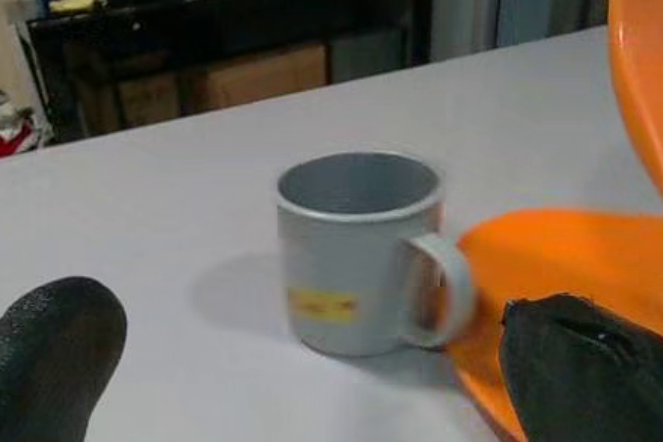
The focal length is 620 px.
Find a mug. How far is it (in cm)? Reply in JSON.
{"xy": [365, 251], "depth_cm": 27.3}
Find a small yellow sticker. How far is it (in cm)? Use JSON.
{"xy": [324, 306], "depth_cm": 29.8}
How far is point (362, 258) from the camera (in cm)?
27.5
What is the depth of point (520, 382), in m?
0.094
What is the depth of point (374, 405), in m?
0.283
